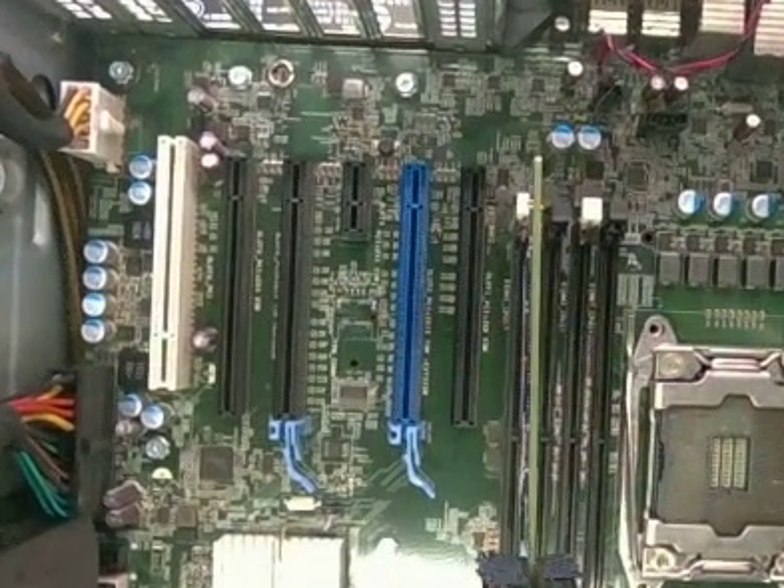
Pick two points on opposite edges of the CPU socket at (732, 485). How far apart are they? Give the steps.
True size ≈ 8.3 cm
Edges: (730, 581), (737, 350)
Apparent size = √((737 − 730)² + (581 − 350)²) = 231 px
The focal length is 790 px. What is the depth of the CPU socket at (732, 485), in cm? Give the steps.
Distance = focal length × true size / apparent size = 790 × 8.3 / 231 = 28.4 cm
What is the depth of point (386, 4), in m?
0.242
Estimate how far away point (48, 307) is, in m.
0.266
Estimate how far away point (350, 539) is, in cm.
28.0
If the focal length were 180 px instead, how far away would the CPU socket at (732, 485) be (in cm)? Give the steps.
Distance = focal length × true size / apparent size = 180 × 8.3 / 231 = 6.5 cm
